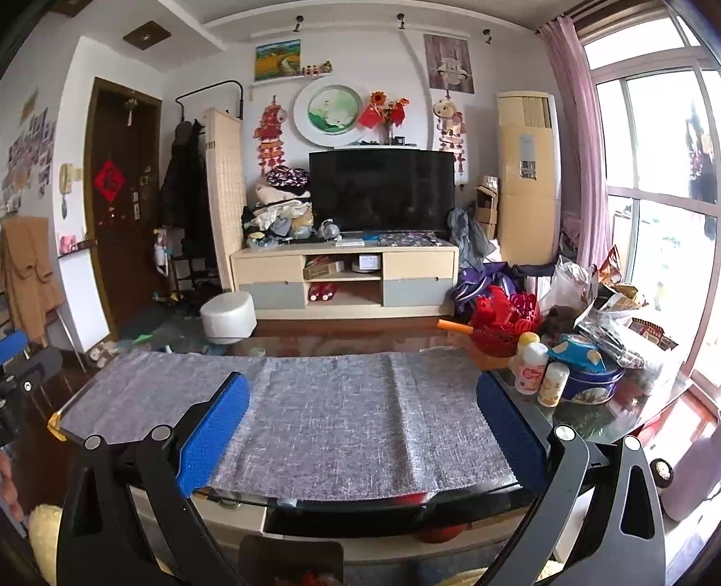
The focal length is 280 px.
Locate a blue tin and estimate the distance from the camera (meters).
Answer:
[588,378], 0.411 meters

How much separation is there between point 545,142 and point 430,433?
1990 mm

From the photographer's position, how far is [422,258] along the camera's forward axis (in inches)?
67.74

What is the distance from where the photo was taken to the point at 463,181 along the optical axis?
2.06 m

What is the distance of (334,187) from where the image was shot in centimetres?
195.8

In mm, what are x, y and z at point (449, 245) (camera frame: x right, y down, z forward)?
(561, -302, 1713)

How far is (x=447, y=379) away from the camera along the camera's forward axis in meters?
0.58

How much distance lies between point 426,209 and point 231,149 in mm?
1503

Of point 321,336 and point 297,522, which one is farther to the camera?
point 321,336

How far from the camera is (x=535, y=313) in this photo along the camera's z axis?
575 mm

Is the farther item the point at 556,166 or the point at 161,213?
the point at 161,213

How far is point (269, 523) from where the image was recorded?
394 millimetres

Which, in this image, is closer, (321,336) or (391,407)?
(391,407)

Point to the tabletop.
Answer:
[604,419]

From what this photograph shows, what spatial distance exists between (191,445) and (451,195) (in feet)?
7.25

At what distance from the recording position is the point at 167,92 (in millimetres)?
1689

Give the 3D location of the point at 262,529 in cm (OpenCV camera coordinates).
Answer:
(-18.9, 45.5, 37.7)

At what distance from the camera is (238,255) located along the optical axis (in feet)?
5.73

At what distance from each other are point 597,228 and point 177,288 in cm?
325.7

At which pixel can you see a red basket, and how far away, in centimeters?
(503, 323), 61.4 centimeters
